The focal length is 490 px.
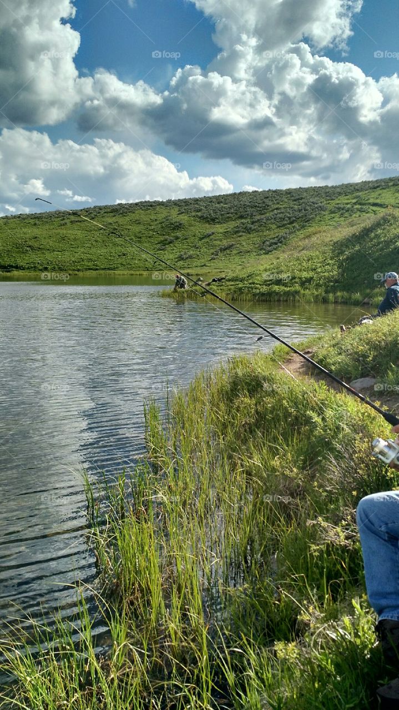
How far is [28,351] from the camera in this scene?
686 inches

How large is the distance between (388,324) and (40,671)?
1089cm

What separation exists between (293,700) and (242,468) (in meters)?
3.77

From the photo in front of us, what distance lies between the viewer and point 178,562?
4.54 meters

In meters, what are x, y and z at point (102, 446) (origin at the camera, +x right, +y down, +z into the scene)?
(-1.73, 1.64, 8.68)

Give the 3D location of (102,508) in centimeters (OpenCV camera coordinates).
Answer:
(-127, 203, 641)

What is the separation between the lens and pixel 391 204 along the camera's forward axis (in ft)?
200

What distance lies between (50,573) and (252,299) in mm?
32679

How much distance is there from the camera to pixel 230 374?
11.7 m

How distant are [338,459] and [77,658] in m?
3.56

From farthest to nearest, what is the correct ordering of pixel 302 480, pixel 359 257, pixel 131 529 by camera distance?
1. pixel 359 257
2. pixel 302 480
3. pixel 131 529

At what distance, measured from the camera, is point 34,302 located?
36875 millimetres

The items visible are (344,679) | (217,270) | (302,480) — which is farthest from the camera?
(217,270)

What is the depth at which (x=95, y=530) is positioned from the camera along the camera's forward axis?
572 centimetres

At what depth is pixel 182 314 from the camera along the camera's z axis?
30.4m

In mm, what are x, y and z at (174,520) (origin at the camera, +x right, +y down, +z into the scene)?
(-277, 1830, 5387)

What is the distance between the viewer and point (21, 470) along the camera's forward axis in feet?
25.5

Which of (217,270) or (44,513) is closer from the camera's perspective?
(44,513)

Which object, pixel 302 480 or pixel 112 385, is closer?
pixel 302 480

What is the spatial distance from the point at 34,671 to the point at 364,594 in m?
2.42

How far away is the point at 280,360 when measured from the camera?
581 inches

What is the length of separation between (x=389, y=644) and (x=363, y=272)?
116 feet

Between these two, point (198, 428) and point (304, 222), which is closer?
point (198, 428)
